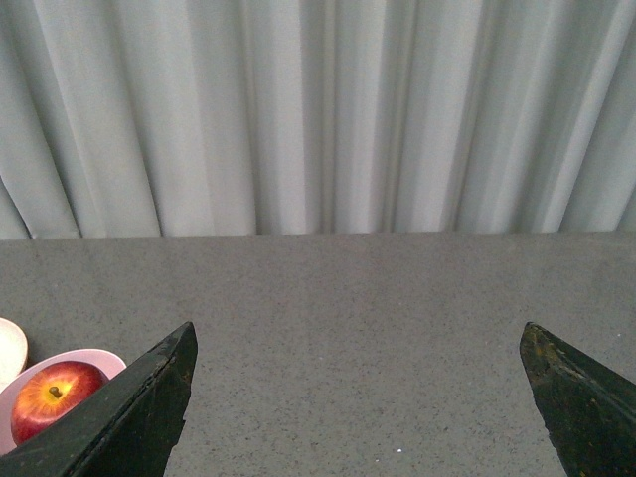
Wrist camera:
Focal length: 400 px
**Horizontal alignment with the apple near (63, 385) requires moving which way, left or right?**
Left

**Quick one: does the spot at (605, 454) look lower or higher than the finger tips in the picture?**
Lower

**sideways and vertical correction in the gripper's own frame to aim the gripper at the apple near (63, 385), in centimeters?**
22.0 centimeters to the left, 19.5 centimeters down

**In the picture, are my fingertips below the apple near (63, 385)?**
No

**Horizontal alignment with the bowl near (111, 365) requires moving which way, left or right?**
Left

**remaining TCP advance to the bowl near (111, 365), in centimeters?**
21.5 centimeters

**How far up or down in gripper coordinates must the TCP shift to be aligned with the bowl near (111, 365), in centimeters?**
24.6 centimeters down

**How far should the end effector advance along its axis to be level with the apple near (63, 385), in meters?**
0.146 meters

